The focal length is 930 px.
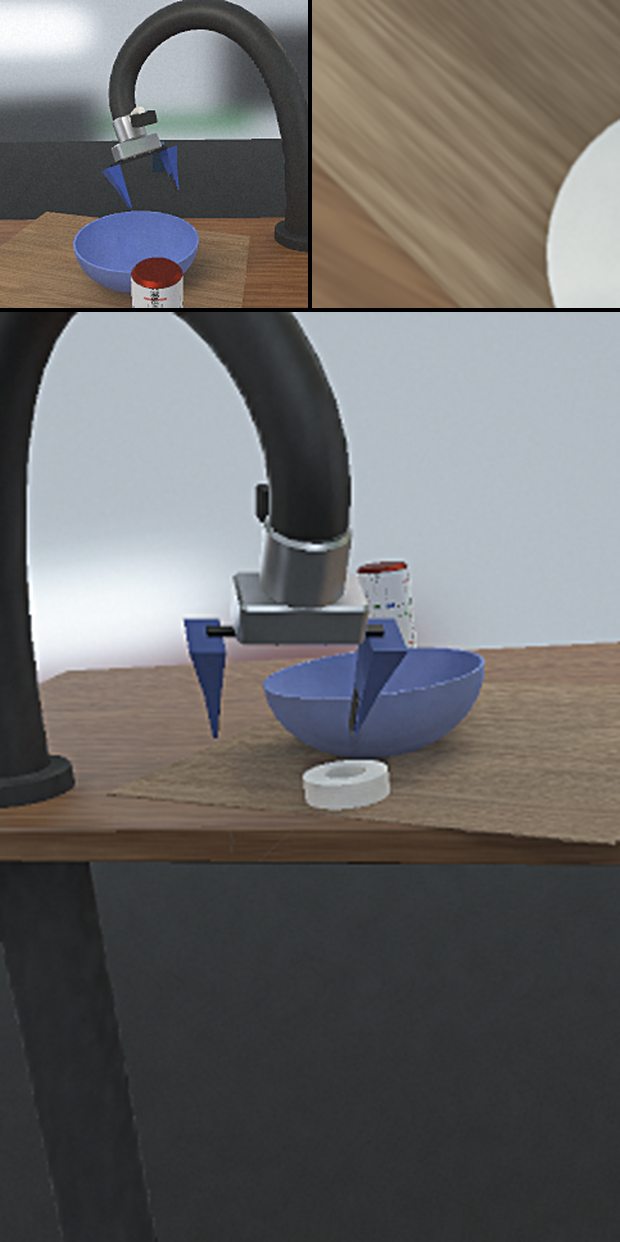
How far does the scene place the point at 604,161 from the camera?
19.1 cm

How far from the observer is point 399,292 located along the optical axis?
215 mm

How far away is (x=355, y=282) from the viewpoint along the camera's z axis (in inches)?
8.54

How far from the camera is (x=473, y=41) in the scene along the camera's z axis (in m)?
0.216

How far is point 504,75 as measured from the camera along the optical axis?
0.703 feet
